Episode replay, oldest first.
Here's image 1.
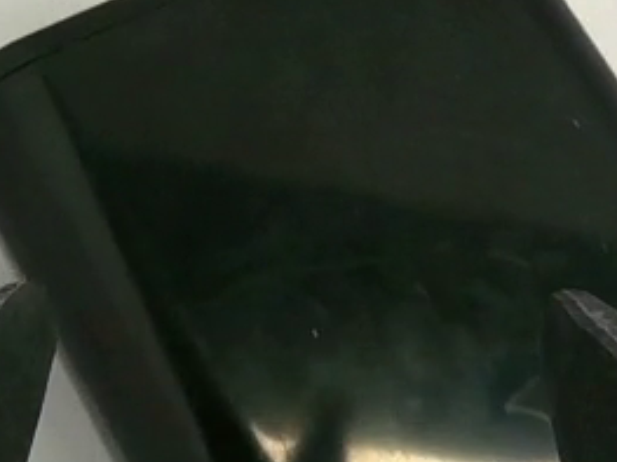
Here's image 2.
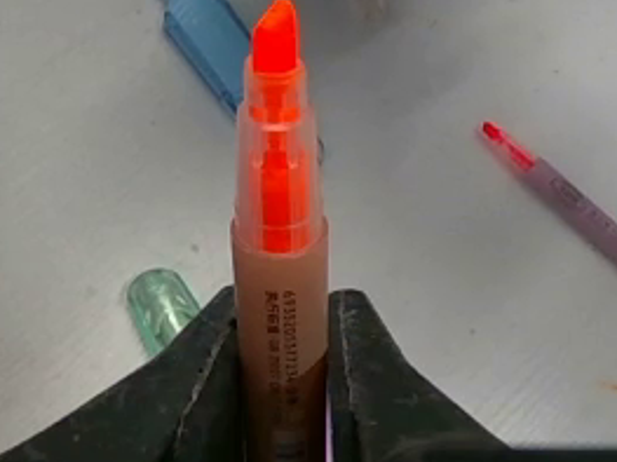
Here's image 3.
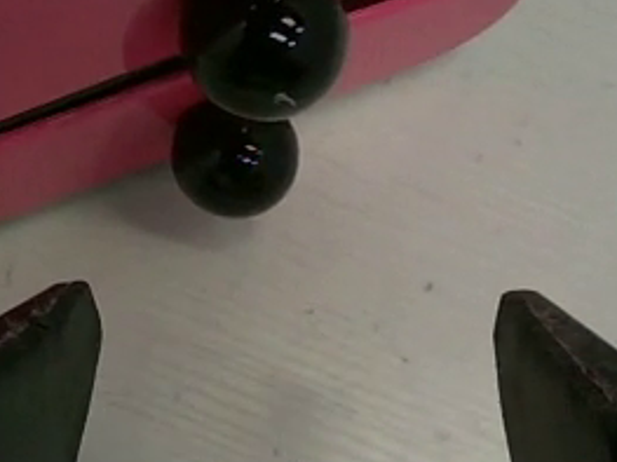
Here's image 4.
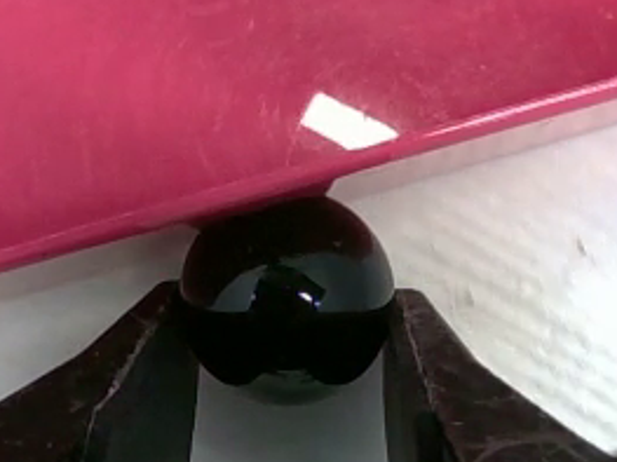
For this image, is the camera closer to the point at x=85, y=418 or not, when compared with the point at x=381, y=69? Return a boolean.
True

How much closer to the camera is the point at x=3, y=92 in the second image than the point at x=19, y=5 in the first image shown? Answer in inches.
4.2 inches.

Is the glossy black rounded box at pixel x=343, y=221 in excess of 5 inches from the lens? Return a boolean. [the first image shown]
True

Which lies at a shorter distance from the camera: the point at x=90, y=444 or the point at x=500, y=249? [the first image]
The point at x=500, y=249.

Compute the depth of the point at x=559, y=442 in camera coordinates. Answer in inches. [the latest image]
Around 3.3 inches.

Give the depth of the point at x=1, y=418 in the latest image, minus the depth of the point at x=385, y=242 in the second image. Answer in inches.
-10.5 inches.

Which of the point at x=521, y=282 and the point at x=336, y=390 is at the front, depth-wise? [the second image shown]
The point at x=336, y=390.

